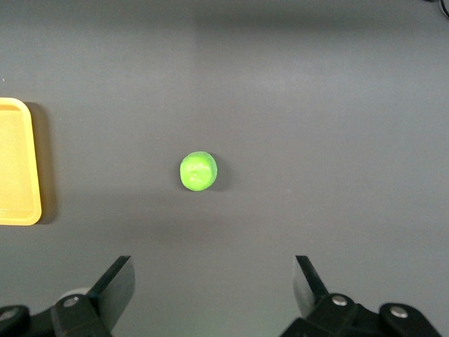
The width across the apple works out to 7.3 centimeters.
Comparing how far the tray and the apple are from the camera, the farther is the tray.
distance from the apple at (198,171) to the tray at (17,166) is roughly 40.7 centimeters
